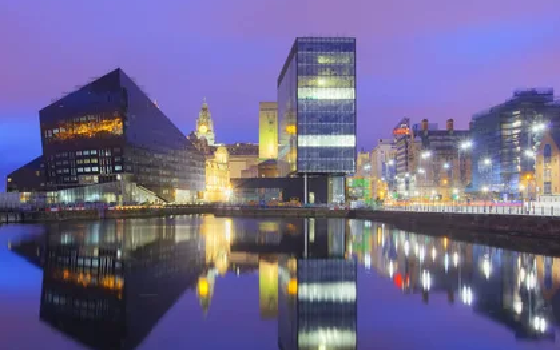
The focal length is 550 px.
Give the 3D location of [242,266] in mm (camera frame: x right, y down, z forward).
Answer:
(-2007, 4895, 29132)

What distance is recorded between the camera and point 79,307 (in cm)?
1778

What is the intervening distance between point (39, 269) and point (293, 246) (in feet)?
63.1

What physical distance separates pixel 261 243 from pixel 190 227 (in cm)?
2395

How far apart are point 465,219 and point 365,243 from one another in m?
17.5

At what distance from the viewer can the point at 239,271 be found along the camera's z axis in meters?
27.1

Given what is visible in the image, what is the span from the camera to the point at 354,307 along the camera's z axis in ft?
60.8

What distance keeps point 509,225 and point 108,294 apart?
39.3 m

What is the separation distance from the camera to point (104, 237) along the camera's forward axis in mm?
49160

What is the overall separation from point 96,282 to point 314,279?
9.47 m

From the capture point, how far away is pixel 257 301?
63.9 feet

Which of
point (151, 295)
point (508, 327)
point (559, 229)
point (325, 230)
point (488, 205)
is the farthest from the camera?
point (488, 205)

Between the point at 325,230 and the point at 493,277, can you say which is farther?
the point at 325,230

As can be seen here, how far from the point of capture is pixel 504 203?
7676cm

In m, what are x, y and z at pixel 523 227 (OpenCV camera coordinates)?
(20.20, 4.46, 47.49)

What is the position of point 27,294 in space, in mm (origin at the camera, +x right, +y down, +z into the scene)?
(-9634, 4566, 20197)

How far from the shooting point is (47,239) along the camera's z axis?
46087 mm

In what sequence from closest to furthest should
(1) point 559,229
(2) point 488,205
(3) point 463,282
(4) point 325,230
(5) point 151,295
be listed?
(5) point 151,295
(3) point 463,282
(1) point 559,229
(4) point 325,230
(2) point 488,205

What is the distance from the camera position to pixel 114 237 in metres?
49.2

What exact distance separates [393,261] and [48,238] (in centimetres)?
3112

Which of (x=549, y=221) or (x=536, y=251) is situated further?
(x=549, y=221)

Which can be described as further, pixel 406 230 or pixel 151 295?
pixel 406 230

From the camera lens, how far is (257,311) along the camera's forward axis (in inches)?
694
